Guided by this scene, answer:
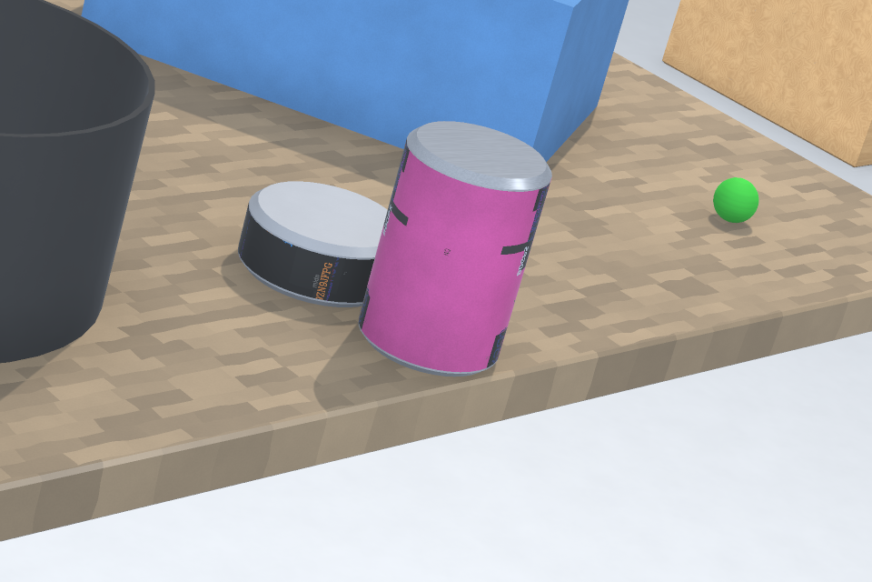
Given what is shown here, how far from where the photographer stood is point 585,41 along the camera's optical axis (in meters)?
1.459

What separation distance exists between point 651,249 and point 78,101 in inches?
15.13

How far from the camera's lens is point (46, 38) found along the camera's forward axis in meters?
1.173

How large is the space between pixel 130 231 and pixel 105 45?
0.386 ft

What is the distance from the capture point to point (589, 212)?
1.421m

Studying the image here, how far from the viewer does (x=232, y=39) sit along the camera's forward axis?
1447mm

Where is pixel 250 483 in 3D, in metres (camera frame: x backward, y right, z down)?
(-2.480, -0.197, 0.203)

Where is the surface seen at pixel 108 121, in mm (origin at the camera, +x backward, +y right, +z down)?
(-1155, -162, -84)

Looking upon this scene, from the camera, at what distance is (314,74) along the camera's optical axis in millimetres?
1438

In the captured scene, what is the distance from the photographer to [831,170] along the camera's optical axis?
3882mm

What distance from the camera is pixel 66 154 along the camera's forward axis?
1.030 m

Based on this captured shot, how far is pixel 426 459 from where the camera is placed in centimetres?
262.6

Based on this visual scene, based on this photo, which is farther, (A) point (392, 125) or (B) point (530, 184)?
(A) point (392, 125)

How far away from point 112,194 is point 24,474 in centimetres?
15.3

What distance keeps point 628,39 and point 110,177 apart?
325.2 cm

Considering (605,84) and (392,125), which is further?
(605,84)

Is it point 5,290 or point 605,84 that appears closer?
point 5,290
